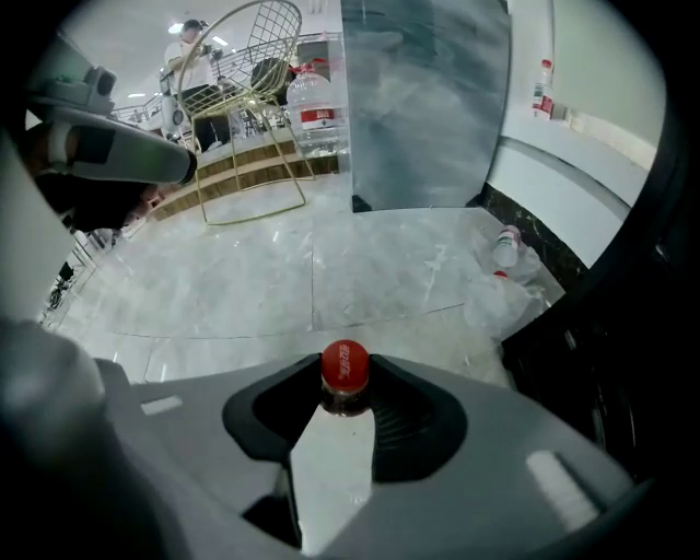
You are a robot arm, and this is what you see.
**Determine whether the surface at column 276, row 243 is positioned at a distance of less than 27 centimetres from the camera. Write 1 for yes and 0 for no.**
0

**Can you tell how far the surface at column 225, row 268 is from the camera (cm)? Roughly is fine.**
~39 centimetres

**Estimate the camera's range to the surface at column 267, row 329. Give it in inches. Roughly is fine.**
~11 inches

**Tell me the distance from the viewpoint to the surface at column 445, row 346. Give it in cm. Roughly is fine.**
~23 centimetres

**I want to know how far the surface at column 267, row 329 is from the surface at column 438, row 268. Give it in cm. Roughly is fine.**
~37 centimetres

